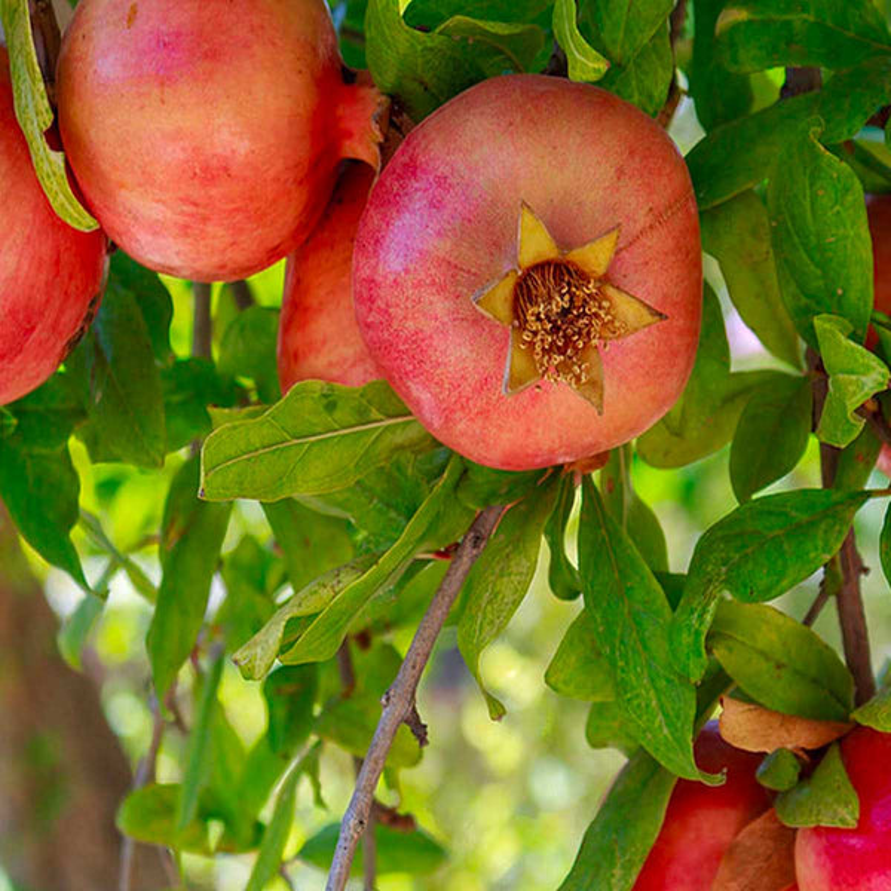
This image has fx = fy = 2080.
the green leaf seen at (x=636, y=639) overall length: 3 inches.
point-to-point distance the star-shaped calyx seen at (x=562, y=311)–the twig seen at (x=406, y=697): 4 inches.
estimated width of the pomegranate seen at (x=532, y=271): 3 inches.
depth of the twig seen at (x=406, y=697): 20 inches.
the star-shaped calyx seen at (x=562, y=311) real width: 2 inches.
